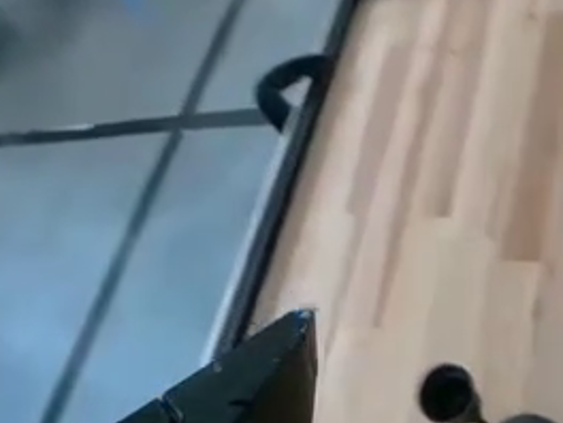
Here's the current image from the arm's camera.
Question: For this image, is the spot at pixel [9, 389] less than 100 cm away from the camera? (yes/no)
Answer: no

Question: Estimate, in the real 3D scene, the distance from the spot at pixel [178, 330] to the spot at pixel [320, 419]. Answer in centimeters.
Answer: That's roughly 147.5 cm.

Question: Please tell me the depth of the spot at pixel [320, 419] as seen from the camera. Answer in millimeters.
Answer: About 587 mm.

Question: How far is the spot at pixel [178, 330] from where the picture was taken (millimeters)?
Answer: Approximately 2018 mm.

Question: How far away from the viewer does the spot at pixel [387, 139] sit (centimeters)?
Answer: 72.0 cm or so.

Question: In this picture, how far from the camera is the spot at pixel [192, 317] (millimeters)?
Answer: It's roughly 2012 mm from the lens.

